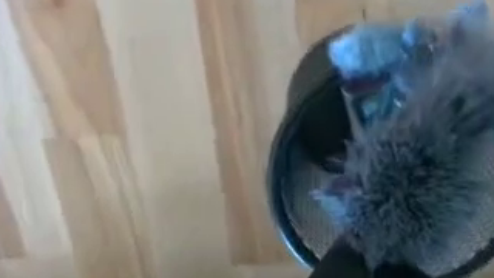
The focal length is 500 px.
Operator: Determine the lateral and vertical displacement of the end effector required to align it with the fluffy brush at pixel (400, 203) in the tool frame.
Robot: right by 5 millimeters, up by 16 millimeters
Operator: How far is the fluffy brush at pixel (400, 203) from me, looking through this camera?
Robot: 100 millimeters
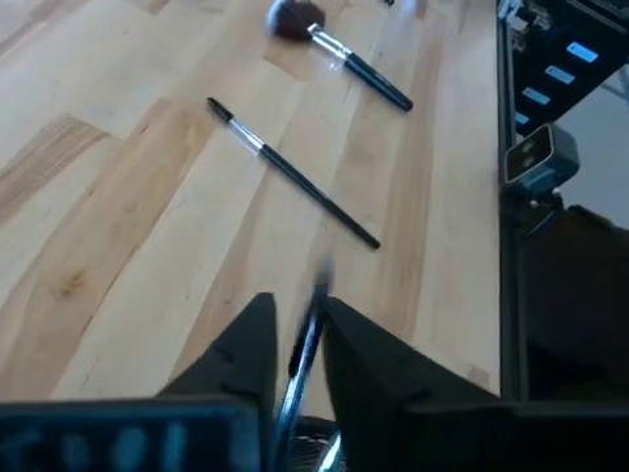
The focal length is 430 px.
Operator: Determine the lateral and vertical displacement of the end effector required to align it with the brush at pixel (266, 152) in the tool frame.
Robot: left by 10 millimeters, up by 12 millimeters
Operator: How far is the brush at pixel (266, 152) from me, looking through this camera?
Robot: 289 millimeters
